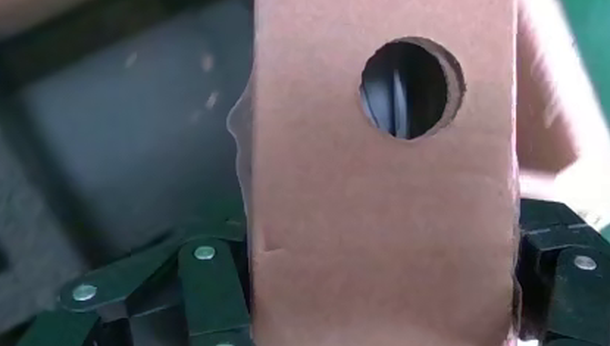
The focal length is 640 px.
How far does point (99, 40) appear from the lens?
1.801 feet

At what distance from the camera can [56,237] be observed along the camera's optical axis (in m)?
0.459

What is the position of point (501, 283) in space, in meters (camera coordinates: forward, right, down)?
(0.119, 0.037, 0.021)

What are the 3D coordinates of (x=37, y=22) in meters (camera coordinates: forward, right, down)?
(0.519, -0.214, -0.120)

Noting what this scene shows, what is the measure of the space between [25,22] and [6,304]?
212 mm

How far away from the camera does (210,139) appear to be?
57.9 cm

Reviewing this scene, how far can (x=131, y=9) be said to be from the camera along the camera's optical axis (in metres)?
0.548

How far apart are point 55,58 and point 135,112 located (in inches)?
3.09

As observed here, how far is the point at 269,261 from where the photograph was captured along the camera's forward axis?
119mm

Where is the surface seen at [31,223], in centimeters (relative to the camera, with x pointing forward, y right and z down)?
(45.4, -18.9, 3.5)

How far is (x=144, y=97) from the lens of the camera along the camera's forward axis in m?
0.561

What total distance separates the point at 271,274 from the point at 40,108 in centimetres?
47.9

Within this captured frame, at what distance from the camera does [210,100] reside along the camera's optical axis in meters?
0.574

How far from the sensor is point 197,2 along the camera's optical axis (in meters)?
0.560

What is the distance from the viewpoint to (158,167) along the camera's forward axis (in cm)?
57.2
